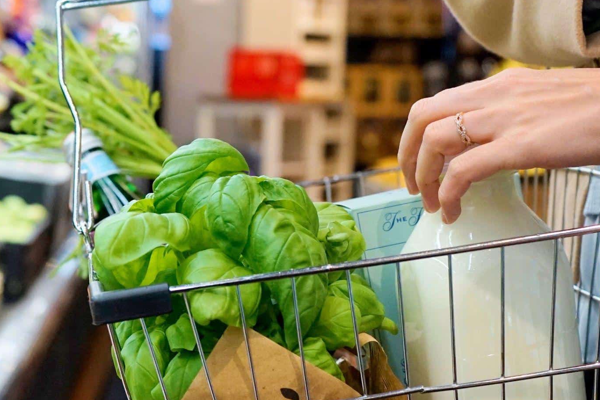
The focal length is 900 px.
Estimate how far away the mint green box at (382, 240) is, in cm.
82.5
